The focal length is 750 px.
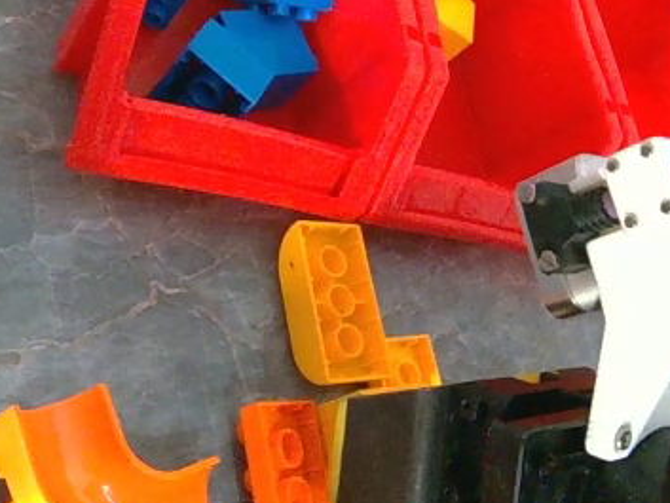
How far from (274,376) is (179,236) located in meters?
0.065

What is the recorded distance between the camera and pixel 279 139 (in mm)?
271

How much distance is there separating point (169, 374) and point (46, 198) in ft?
0.250

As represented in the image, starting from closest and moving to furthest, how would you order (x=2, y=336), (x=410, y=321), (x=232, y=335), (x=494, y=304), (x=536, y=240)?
(x=536, y=240) < (x=2, y=336) < (x=232, y=335) < (x=410, y=321) < (x=494, y=304)

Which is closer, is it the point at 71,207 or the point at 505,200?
the point at 71,207

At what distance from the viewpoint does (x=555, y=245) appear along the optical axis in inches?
7.96

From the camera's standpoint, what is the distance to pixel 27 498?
0.652 feet

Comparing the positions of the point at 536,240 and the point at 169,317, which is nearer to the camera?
the point at 536,240

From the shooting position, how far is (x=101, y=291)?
25.8 cm

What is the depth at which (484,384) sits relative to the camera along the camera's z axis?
0.681 feet

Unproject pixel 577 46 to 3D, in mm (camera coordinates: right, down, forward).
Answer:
(118, -100, 366)

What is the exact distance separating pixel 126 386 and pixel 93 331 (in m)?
0.022

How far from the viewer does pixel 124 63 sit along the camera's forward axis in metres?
0.226

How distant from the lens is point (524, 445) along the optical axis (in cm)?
17.6

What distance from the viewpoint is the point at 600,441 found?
0.186m

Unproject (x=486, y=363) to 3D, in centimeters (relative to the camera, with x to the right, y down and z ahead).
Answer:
(7.1, 5.2, 35.9)

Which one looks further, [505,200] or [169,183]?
[505,200]

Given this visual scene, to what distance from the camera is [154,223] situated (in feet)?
0.919

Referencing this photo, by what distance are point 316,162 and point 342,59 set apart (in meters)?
0.056

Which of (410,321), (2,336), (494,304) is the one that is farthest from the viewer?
(494,304)

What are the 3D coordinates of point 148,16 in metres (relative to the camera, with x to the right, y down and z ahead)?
(-0.078, -0.098, 0.301)

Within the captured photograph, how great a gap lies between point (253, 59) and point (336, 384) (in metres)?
0.131

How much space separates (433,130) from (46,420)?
251 millimetres
